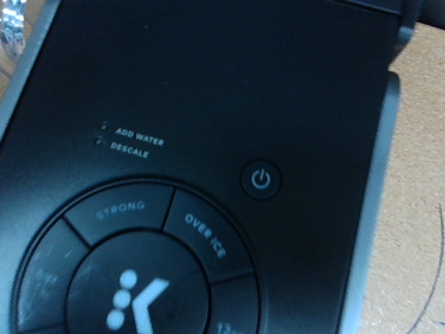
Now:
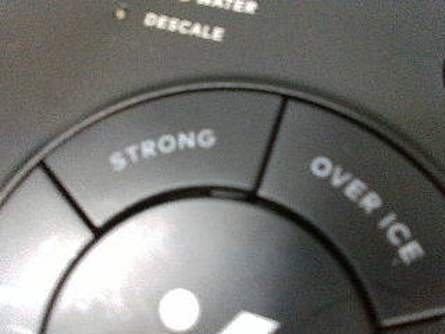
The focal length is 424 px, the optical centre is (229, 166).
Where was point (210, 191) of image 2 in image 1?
[142, 229]
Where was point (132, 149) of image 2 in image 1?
[106, 210]
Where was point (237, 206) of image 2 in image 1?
[153, 235]
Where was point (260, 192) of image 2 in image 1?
[164, 229]
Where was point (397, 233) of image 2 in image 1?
[216, 245]
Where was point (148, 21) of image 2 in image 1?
[112, 146]
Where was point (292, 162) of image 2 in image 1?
[177, 216]
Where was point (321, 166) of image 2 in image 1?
[189, 218]
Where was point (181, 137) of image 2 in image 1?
[129, 204]
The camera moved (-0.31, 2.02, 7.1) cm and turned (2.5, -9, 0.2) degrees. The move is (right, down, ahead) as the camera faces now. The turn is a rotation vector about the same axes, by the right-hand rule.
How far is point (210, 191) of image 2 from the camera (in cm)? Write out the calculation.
In image 1: (142, 229)
Lens distortion: small
Corrected for the turn = (142, 229) rotated by (-2.5, 9, -0.2) degrees = (210, 247)
Shift in y = 247 - 191 = 56 px
Pixels from centre = 247 - 166 = 81 px
Depth = (focal length * move down - pixels from centre * move ahead) / shift = (424 * 2.02 - 81 * 7.1) / 56 = (856.48 - 575.1) / 56 = 281.38 / 56 = 5.0 cm
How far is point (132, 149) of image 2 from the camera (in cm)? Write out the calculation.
In image 1: (106, 210)
Lens distortion: small
Corrected for the turn = (106, 210) rotated by (-2.5, 9, -0.2) degrees = (175, 227)
Shift in y = 227 - 149 = 78 px
Pixels from centre = 227 - 166 = 61 px
Depth = (focal length * move down - pixels from centre * move ahead) / shift = (424 * 2.02 - 61 * 7.1) / 78 = (856.48 - 433.1) / 78 = 423.38 / 78 = 5.4 cm
